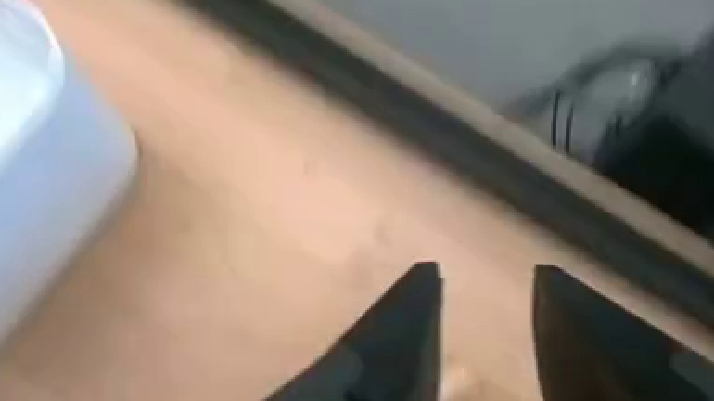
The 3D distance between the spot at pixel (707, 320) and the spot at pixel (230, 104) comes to 0.21 meters.
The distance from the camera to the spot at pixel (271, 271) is 0.25 meters.
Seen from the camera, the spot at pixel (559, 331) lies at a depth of 0.09 meters.
